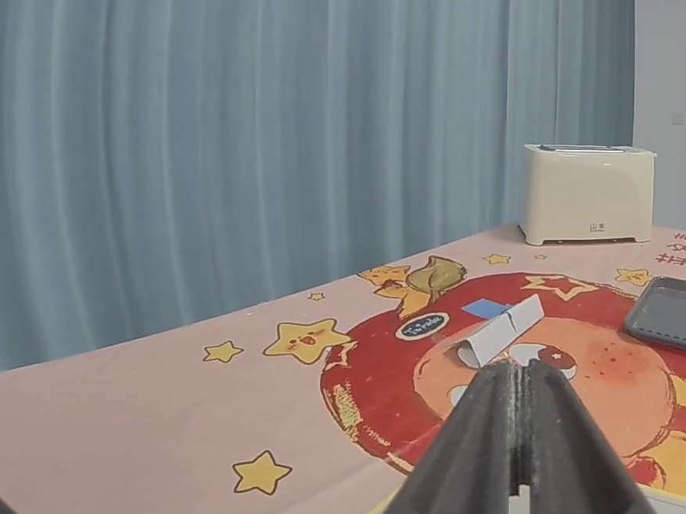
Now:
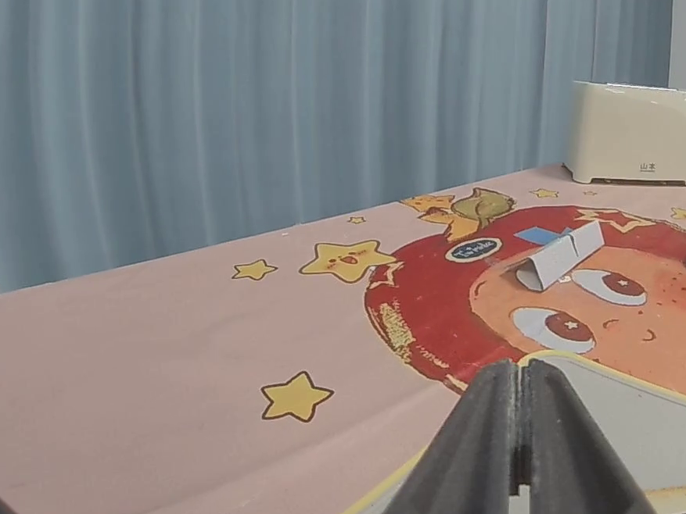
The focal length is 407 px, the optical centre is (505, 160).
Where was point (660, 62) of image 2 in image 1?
[624, 102]
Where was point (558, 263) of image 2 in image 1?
[496, 340]
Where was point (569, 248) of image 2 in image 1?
[507, 325]
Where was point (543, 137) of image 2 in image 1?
[507, 187]
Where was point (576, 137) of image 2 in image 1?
[528, 201]
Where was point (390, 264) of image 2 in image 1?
[345, 344]
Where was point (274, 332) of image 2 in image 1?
[242, 414]
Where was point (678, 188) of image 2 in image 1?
[627, 245]
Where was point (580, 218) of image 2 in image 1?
[526, 287]
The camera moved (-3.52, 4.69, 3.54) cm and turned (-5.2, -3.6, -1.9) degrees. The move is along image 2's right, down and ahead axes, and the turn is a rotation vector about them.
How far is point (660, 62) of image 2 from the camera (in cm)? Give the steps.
In image 1: (624, 102)
Lens distortion: too large to triangulate
Estimated depth ≈ 257.8 cm
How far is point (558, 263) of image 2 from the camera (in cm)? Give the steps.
In image 1: (496, 340)
Lens distortion: too large to triangulate
Estimated depth ≈ 32.9 cm
